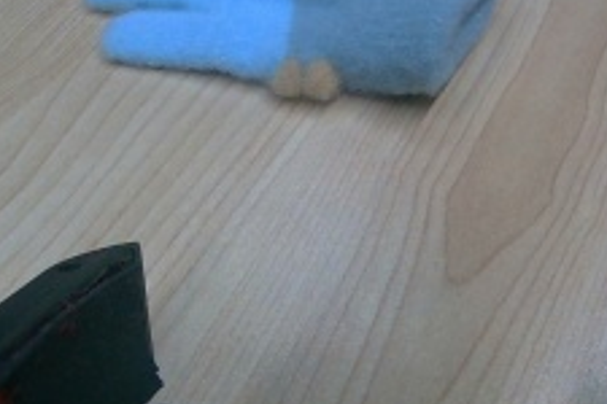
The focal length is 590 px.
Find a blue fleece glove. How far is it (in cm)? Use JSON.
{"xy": [319, 12], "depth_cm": 16.1}
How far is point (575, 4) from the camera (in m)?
0.181
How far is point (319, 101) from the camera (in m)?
0.160
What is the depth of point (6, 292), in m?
0.129
